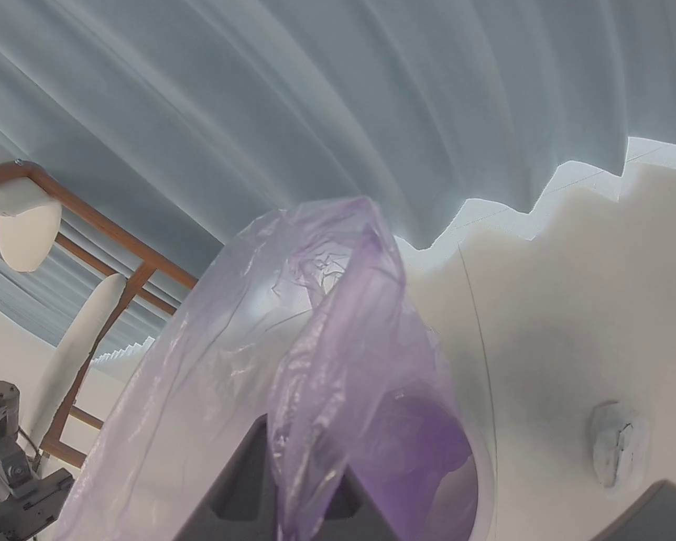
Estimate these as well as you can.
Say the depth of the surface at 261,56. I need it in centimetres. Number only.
33.4

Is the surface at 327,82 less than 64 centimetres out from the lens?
yep

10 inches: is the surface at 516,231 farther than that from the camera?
yep

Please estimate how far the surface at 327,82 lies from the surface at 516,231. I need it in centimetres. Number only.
42.2

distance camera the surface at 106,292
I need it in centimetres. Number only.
37.1

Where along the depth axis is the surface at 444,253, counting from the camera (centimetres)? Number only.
55.8

